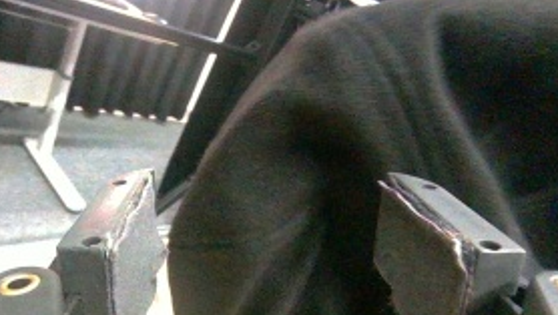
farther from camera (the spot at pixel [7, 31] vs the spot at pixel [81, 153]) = the spot at pixel [81, 153]
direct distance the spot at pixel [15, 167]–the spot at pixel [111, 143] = 0.6m
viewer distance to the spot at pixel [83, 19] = 1.0m
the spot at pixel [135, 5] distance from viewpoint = 1.9m
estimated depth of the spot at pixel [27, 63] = 1.7m
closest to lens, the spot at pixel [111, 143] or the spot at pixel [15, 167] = the spot at pixel [15, 167]
